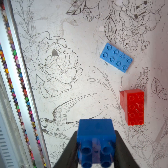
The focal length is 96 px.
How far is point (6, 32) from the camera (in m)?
0.21
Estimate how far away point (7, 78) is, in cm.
22.9
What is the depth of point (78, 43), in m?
0.21
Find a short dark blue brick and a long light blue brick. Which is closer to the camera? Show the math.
Short dark blue brick: pixel (95, 131), depth ~ 8.1 cm
Long light blue brick: pixel (116, 57), depth ~ 19.8 cm
Compare the depths: 8.1 < 19.8
Closer: short dark blue brick
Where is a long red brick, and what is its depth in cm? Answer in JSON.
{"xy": [135, 107], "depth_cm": 17.9}
